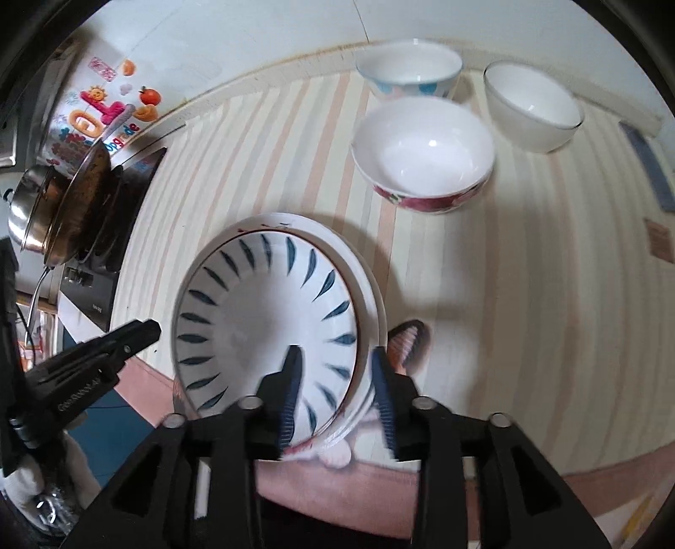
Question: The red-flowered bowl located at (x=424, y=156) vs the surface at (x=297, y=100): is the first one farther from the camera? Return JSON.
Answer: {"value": false}

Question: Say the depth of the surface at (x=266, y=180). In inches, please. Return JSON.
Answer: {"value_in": 11}

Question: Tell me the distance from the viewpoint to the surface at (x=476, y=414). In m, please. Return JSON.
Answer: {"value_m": 0.16}

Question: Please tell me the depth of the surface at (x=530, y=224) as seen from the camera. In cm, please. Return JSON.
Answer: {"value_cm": 18}

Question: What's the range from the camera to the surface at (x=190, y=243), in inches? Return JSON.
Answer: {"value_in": 12}

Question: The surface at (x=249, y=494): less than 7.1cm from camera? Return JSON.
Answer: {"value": true}

